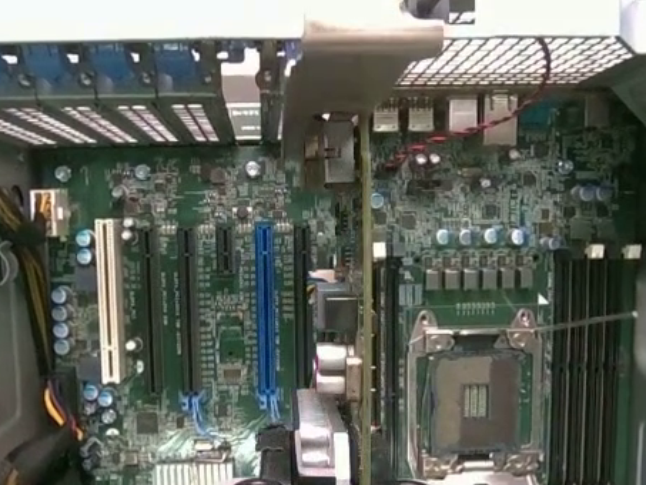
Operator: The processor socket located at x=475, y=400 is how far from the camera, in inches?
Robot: Around 12.4 in.
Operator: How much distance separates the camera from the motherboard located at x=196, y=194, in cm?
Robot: Approximately 29.8 cm.
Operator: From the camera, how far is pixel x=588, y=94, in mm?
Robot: 289 mm, roughly.
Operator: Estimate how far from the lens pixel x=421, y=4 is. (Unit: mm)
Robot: 156 mm.
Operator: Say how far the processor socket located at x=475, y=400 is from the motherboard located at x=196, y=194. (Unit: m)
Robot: It comes to 0.192 m.
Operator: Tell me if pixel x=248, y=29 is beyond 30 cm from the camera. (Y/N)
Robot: N.
